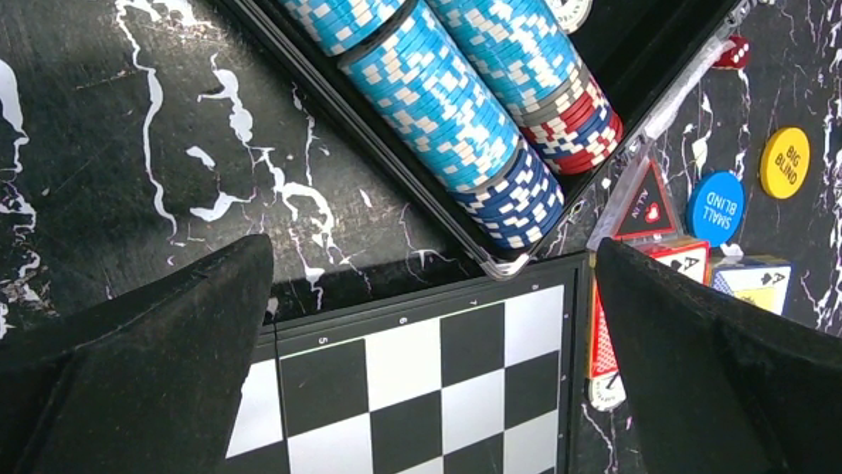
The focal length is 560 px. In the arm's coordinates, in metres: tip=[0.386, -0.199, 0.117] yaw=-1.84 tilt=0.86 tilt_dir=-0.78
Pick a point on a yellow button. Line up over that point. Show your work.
Yellow button: at (783, 165)
Where the gripper would land: (319, 195)
Gap right in the image ≈ 0.327 m
Gap up in the image ≈ -0.003 m
Image right, in the arm's axes = (cos(yaw), sin(yaw)) = (cos(-1.84), sin(-1.84)) = (-0.266, -0.964)
Image up, in the arm's axes = (-sin(yaw), cos(yaw)) = (0.964, -0.266)
Move = gap right * image right + gap up * image up = 0.327 * (-0.266, -0.964) + (-0.003) * (0.964, -0.266) = (-0.090, -0.314) m
New position = tip + move = (0.386, -0.199) + (-0.090, -0.314) = (0.296, -0.513) m
Distance to move = sqrt((-0.090)^2 + (-0.314)^2) = 0.327 m
Lined up before moving (within 0.02 m)? 0.327 >= 0.02, so no
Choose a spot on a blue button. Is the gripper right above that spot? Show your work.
Blue button: at (716, 200)
Where the gripper would land: (319, 195)
Gap right in the image ≈ 0.256 m
Gap up in the image ≈ -0.023 m
Image right, in the arm's axes = (cos(yaw), sin(yaw)) = (cos(-1.84), sin(-1.84)) = (-0.266, -0.964)
Image up, in the arm's axes = (-sin(yaw), cos(yaw)) = (0.964, -0.266)
Move = gap right * image right + gap up * image up = 0.256 * (-0.266, -0.964) + (-0.023) * (0.964, -0.266) = (-0.090, -0.241) m
New position = tip + move = (0.386, -0.199) + (-0.090, -0.241) = (0.296, -0.440) m
Distance to move = sqrt((-0.090)^2 + (-0.241)^2) = 0.257 m
Lined up (within 0.02 m)? 0.257 >= 0.02, so no
